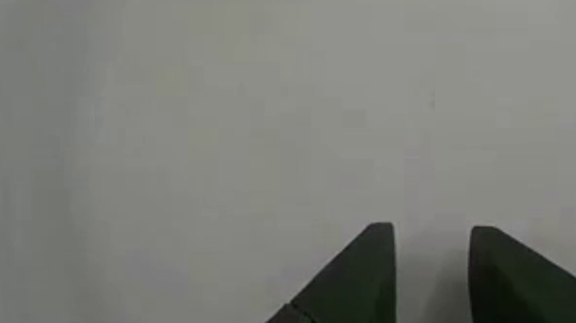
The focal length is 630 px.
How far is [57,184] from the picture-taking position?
12.3cm

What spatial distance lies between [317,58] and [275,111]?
0.01 m

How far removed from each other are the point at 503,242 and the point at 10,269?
79mm

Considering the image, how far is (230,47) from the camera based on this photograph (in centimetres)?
13.8

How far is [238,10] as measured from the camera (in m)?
0.14

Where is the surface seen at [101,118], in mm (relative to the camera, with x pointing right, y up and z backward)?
(-36, 9, -130)

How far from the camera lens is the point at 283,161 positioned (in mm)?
127

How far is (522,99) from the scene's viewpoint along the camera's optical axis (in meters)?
0.13

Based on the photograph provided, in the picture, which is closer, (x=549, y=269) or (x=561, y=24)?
(x=549, y=269)

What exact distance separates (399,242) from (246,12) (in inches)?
2.48

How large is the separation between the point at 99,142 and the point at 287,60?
0.04 m

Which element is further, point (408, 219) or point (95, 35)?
point (95, 35)

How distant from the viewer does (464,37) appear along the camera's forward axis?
0.439 feet

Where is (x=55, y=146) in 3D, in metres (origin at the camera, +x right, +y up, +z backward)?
(-0.044, 0.003, -0.126)

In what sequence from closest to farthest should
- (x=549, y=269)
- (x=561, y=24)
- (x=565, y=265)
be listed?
1. (x=549, y=269)
2. (x=565, y=265)
3. (x=561, y=24)

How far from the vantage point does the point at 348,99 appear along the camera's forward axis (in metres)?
0.13

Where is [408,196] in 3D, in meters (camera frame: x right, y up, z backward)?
(0.023, -0.007, -0.117)

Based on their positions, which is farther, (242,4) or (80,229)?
(242,4)

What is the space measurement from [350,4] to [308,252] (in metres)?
0.06

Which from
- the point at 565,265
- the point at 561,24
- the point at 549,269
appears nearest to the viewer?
the point at 549,269

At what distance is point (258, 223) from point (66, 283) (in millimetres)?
34

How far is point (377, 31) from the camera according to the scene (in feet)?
0.45

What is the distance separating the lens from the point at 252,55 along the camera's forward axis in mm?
137
